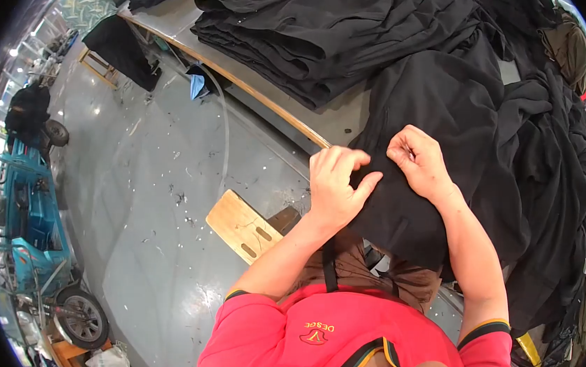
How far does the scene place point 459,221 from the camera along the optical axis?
0.22 meters

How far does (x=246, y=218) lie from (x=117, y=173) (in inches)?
56.04

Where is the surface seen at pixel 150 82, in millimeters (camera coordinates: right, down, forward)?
(-1183, -843, 1341)

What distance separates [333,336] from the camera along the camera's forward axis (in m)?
0.19

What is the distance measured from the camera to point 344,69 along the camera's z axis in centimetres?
27.6

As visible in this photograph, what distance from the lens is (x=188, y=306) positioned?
42.51 inches

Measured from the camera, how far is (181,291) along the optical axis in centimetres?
110.5

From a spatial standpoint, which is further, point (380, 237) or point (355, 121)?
point (355, 121)

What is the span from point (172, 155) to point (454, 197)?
144.6 cm

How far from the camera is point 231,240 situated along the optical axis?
0.60m

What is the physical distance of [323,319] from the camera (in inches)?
8.47

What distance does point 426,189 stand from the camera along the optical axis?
9.55 inches

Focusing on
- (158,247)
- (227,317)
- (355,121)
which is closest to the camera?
(227,317)

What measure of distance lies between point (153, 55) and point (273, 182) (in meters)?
1.67

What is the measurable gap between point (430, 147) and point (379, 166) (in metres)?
0.08

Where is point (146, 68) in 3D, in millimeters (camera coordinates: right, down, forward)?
(-1223, -959, 1281)

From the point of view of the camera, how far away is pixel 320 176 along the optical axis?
0.888ft

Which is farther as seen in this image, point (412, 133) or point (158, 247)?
point (158, 247)

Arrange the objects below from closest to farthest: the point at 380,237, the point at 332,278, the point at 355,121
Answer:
the point at 380,237 → the point at 355,121 → the point at 332,278

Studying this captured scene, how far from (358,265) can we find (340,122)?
0.34 meters

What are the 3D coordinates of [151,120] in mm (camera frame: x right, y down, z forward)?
(-1079, -488, 1314)

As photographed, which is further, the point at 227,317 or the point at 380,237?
the point at 380,237

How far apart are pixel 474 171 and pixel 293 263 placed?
326 millimetres
